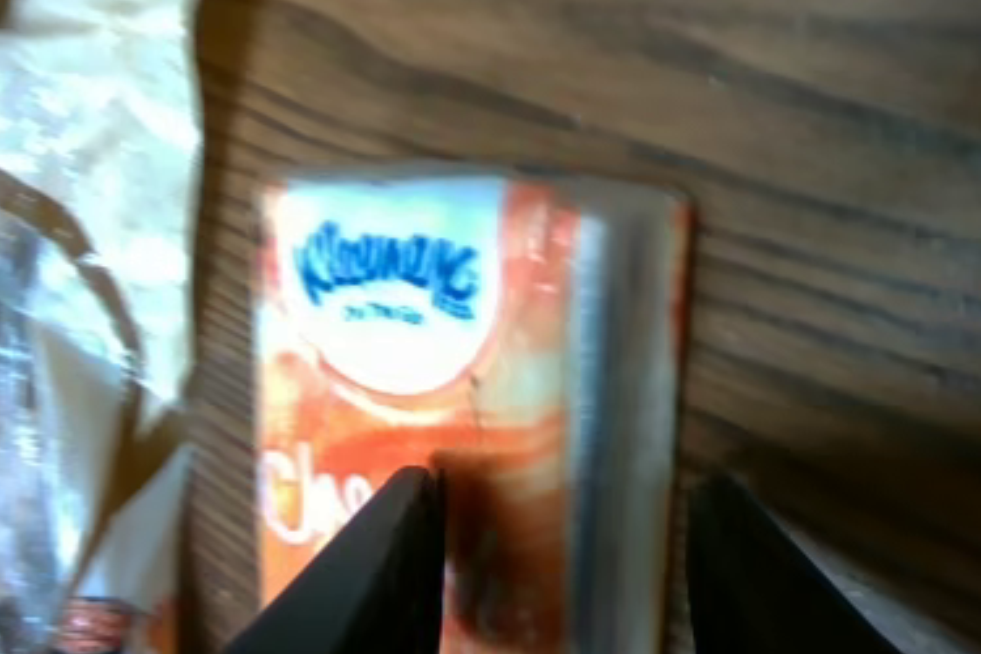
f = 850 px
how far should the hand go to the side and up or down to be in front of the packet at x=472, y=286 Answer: Slide 0.4 inches to the left and 0.9 inches up.
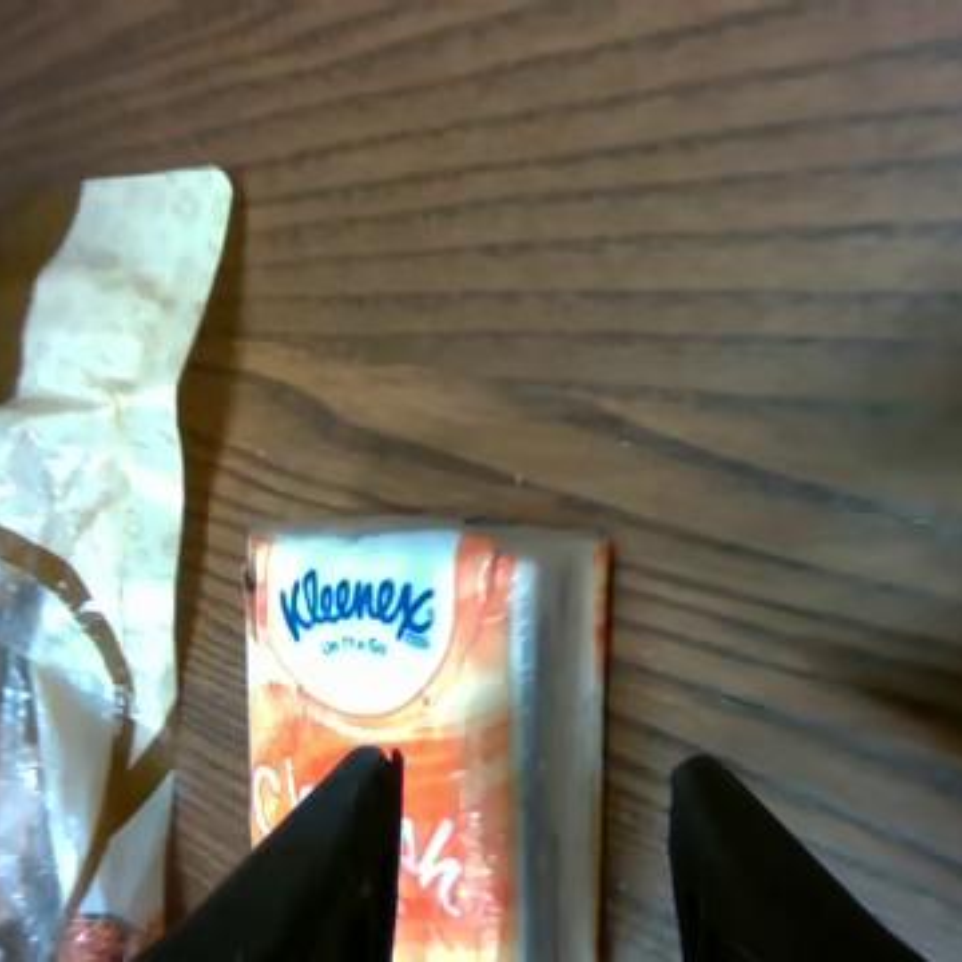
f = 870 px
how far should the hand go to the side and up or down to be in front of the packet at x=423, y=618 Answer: Slide 0.6 inches to the left and 0.3 inches up.
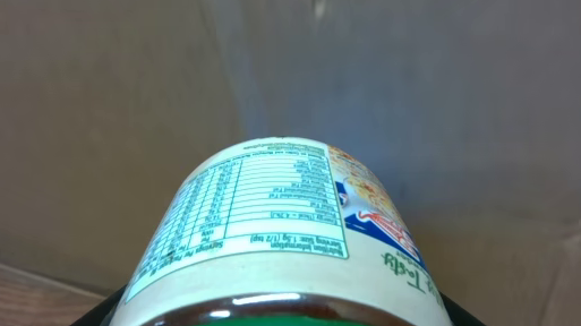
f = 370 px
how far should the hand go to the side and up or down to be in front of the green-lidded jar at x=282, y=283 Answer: Slide 0.0 inches to the left and 1.1 inches up.
